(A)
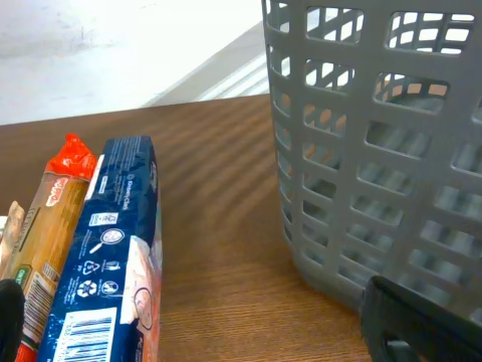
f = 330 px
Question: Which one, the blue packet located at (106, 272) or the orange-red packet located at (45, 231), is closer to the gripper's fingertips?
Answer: the blue packet

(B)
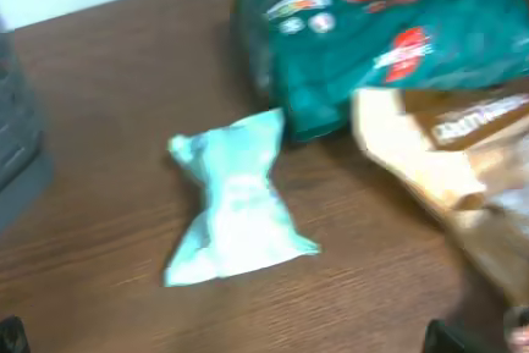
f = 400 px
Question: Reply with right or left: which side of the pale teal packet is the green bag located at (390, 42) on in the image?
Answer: right

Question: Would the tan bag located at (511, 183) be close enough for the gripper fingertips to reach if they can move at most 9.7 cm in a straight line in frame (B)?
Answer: no

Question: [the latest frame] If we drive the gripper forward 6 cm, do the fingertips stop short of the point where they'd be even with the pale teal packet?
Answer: yes

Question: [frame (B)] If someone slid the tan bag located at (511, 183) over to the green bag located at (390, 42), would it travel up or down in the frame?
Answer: up

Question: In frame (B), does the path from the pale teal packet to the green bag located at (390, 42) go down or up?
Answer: up

